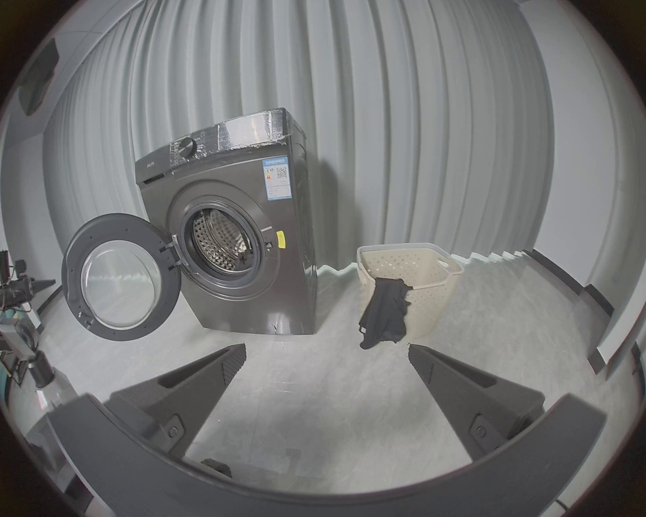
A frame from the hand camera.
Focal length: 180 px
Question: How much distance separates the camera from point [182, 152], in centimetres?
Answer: 37.1 centimetres

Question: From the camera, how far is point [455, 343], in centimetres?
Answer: 63.5 centimetres

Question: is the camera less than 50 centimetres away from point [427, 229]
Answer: no

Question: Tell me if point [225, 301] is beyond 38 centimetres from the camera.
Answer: yes

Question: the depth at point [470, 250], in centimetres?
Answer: 115.2 centimetres

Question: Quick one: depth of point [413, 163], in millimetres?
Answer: 874 millimetres

